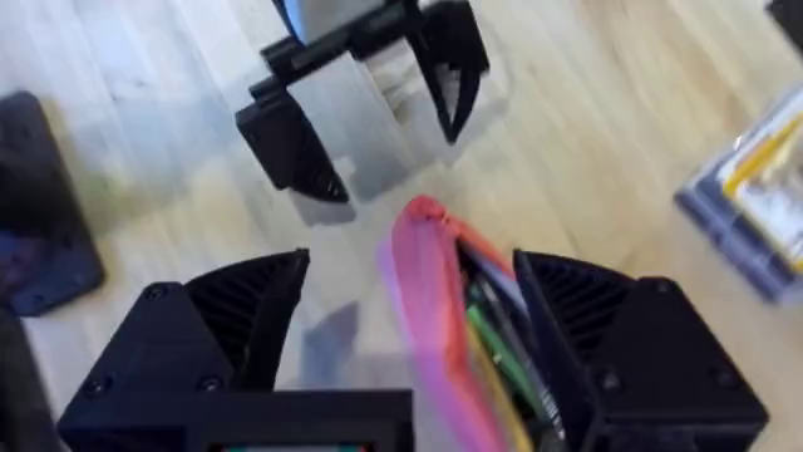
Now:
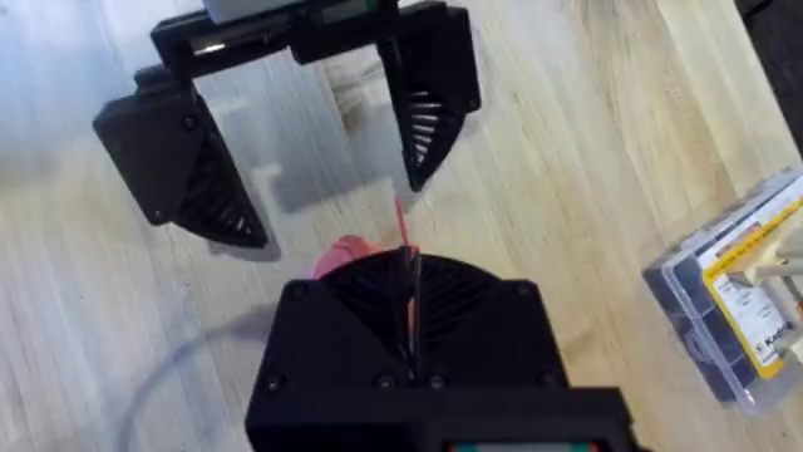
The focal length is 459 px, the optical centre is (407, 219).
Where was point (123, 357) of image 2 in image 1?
hidden
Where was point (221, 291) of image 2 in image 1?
[323, 261]
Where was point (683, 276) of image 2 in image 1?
[709, 192]
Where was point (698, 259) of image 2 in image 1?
[719, 174]
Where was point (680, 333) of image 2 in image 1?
[717, 244]
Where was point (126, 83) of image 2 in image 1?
[229, 118]
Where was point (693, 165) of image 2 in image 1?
[703, 96]
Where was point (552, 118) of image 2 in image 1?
[566, 81]
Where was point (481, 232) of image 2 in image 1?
[521, 185]
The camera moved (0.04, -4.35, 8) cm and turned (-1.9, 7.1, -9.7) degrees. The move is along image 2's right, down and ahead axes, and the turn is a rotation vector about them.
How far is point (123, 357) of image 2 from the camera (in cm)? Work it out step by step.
Match in image 1: hidden, so can't triangulate
Estimated depth ~ 30.0 cm
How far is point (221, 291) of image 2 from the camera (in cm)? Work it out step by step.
Match in image 1: (323, 261)
Lens distortion: small
Corrected for the turn = (323, 261) rotated by (1.9, -7.1, 9.7) degrees = (258, 227)
Shift in y = 227 - 291 = -64 px
Pixels from centre = 227 - 219 = 8 px
Depth = (focal length * move down - pixels from centre * move ahead) / shift = (459 * (-4.35) - 8 * 8) / (-64) = (-1996.65 - 64) / (-64) = -2060.65 / (-64) = 32.2 cm
